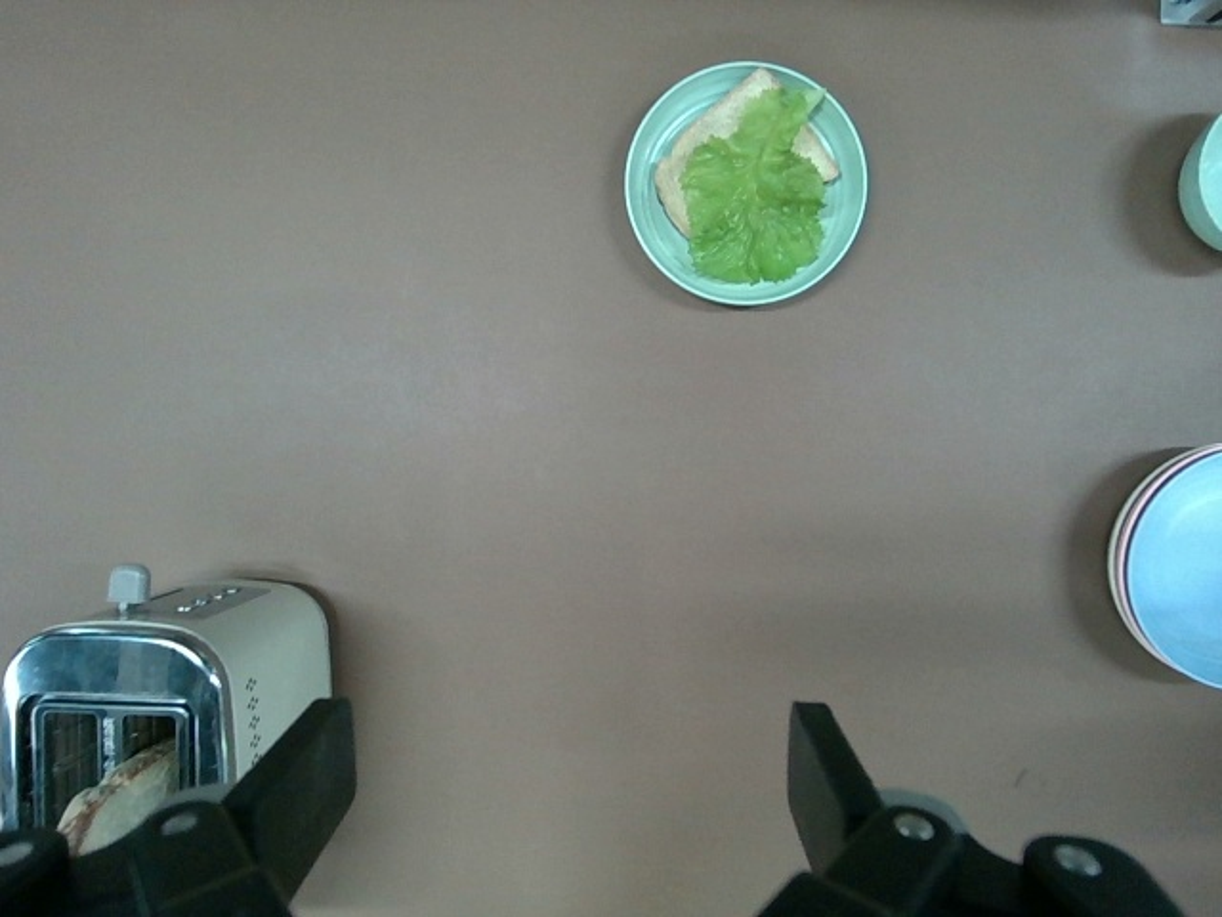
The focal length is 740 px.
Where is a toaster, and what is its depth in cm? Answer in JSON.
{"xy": [210, 667], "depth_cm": 47.6}
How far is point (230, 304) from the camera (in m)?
0.636
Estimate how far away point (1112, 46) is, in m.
0.611
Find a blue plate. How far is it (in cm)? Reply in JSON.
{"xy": [1173, 564], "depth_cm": 60.7}
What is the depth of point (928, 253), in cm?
62.1
